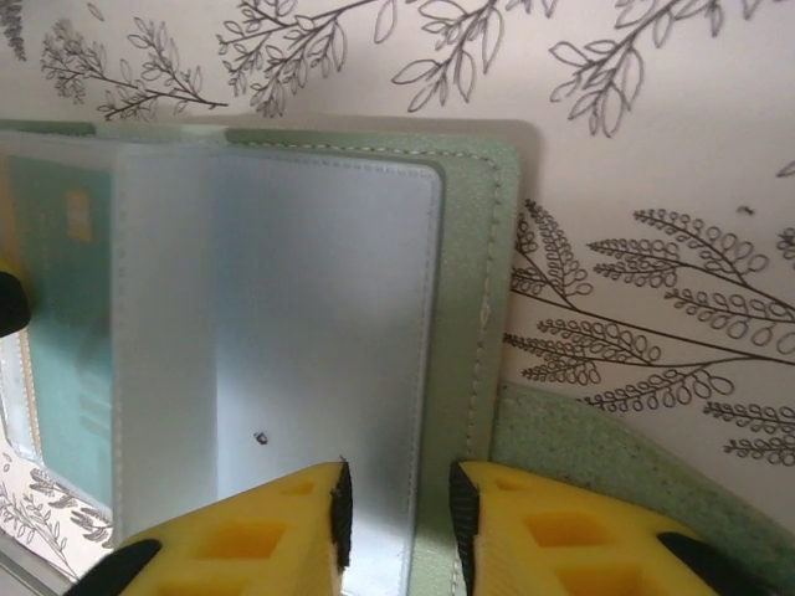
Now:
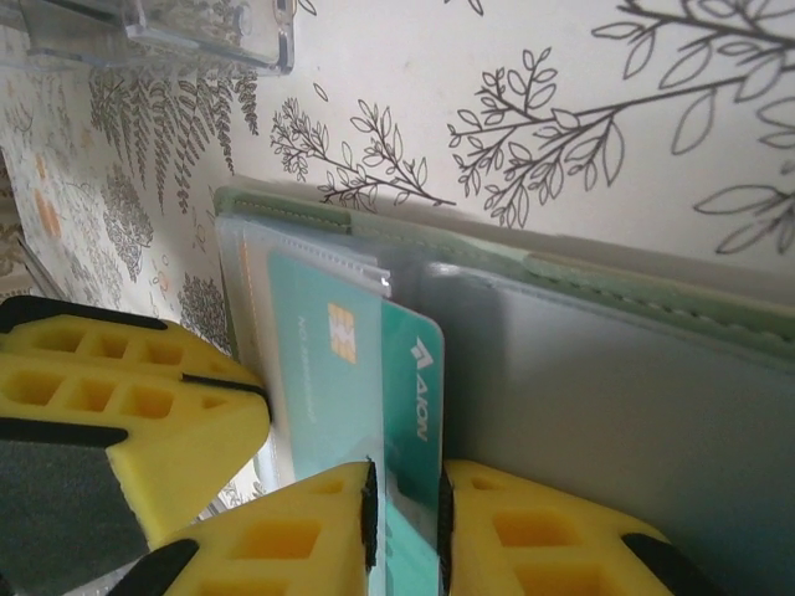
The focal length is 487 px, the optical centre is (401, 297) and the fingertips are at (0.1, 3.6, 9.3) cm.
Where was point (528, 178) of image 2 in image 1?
[282, 74]
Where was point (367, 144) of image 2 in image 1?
[145, 60]
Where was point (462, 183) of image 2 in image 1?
[232, 85]
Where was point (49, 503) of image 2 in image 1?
out of view
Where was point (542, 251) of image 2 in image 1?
[301, 128]
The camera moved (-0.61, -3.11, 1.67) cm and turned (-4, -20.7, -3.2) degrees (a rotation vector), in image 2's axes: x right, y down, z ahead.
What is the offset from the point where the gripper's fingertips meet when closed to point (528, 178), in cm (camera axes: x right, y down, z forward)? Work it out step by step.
In image 1: (282, 74)
Lens distortion: small
Without the rotation = (282, 74) rotated by (4, 20.7, 3.2) degrees = (473, 34)
Parallax in y = 34 - 178 = -144 px
Pixels from centre = 34 - 297 = -263 px
Depth = (focal length · move down - pixels from centre · move ahead) / parallax = (487 · (-3.11) - (-263) · 1.67) / (-144) = (-1514.57 - (-439.21)) / (-144) = -1075.36 / (-144) = 7.5 cm
Right of the camera = (x - centre x) · depth / focal length = (528 - 401) · 7.5 / 487 = 2.0 cm
Down from the camera = (y - centre y) · depth / focal length = (178 - 297) · 7.5 / 487 = -1.8 cm
Offset = (right, down, depth) - fingertips = (2.0, -1.8, 7.5) - (0.1, 3.6, 9.3) = (1.9, -5.4, -1.8) cm
Between the fingers? no
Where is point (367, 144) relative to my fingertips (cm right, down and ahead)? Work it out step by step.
In image 1: (145, 60)
Lens distortion: small
Without the rotation = (145, 60) rotated by (4, 20.7, 3.2) degrees = (349, 36)
Parallax in y = 36 - 144 = -108 px
Pixels from centre = 36 - 297 = -261 px
Depth = (focal length · move down - pixels from centre · move ahead) / parallax = (487 · (-3.11) - (-261) · 1.67) / (-108) = (-1514.57 - (-435.87)) / (-108) = -1078.7 / (-108) = 10.0 cm
Right of the camera = (x - centre x) · depth / focal length = (367 - 401) · 10.0 / 487 = -0.7 cm
Down from the camera = (y - centre y) · depth / focal length = (144 - 297) · 10.0 / 487 = -3.1 cm
Offset = (right, down, depth) - fingertips = (-0.7, -3.1, 10.0) - (0.1, 3.6, 9.3) = (-0.8, -6.7, 0.7) cm
Between the fingers? no
